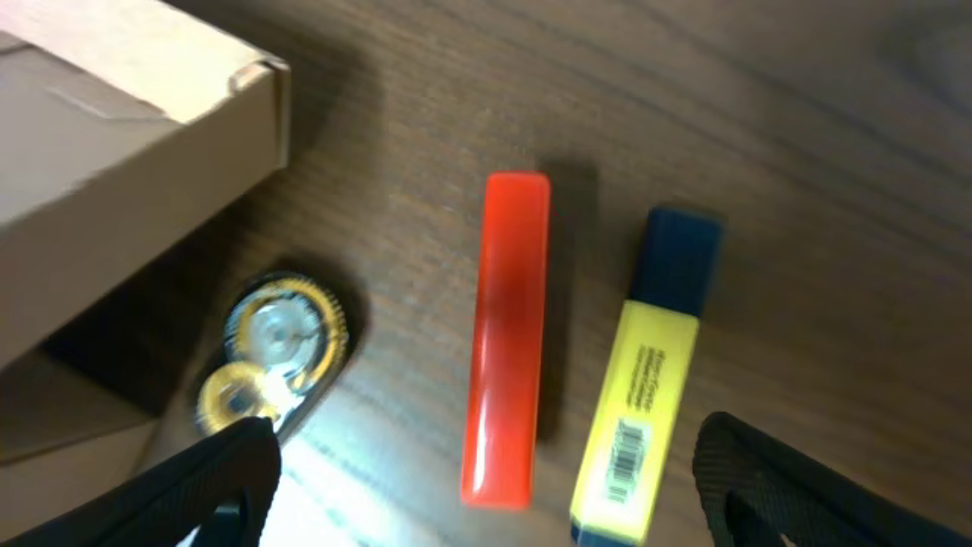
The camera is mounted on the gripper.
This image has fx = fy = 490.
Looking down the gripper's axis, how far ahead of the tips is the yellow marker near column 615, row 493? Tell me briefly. Approx. 4.3 cm.
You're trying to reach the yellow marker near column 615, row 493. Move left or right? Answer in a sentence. I'd say right.
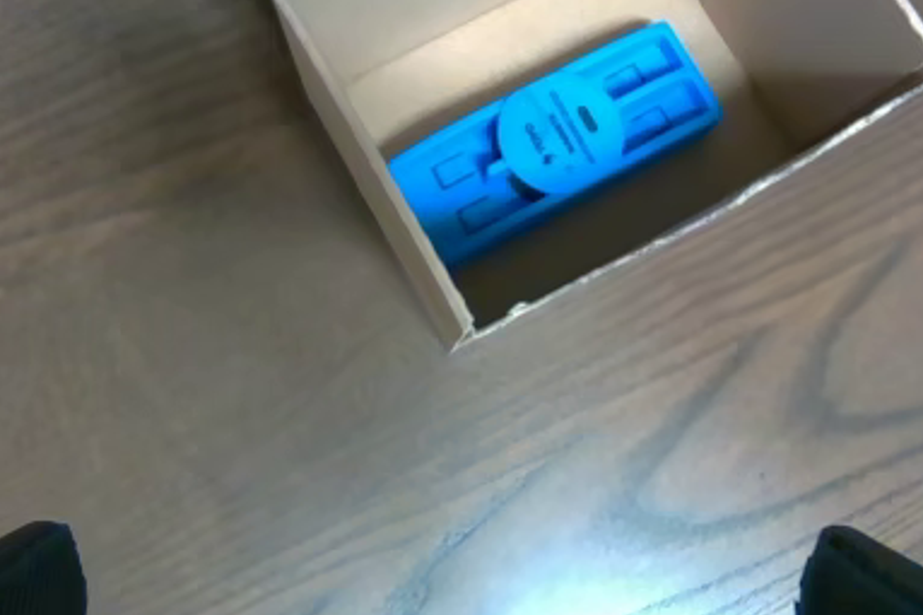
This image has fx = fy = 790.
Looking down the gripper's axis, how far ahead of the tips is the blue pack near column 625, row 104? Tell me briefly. Approx. 26.9 cm.
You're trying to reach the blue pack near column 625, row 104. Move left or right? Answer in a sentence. I'd say right.
